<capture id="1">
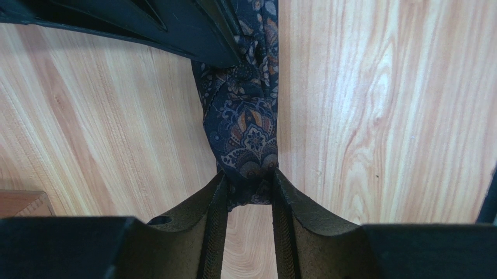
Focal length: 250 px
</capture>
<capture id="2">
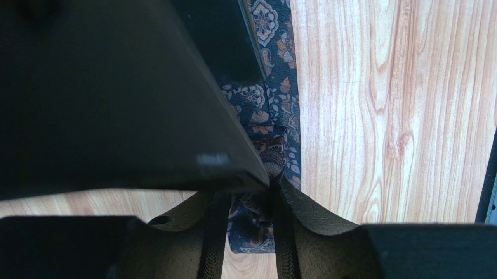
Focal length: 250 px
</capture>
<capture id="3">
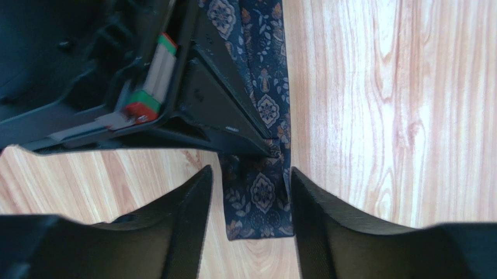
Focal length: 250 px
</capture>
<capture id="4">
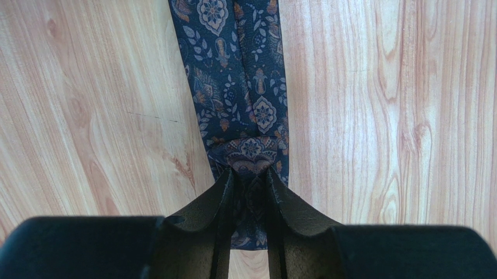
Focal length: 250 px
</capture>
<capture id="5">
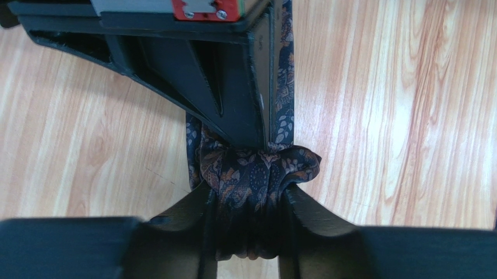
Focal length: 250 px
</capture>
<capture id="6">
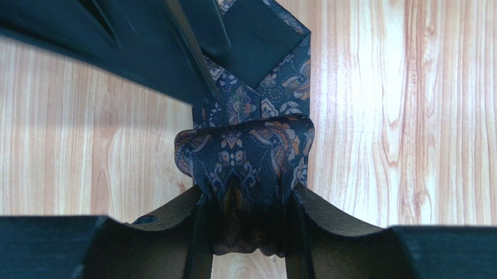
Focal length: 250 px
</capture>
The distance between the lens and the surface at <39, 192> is 7.0 inches.
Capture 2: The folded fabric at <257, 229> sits 5.2 inches from the camera.
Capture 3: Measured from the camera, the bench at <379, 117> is 6.2 inches away.
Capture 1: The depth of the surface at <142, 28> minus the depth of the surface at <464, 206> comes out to -2.6 inches.
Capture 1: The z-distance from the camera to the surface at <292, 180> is 6.6 inches.
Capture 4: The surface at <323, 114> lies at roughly 5.8 inches from the camera.
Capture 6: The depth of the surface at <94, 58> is 3.4 inches.
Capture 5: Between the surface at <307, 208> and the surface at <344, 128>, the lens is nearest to the surface at <307, 208>.
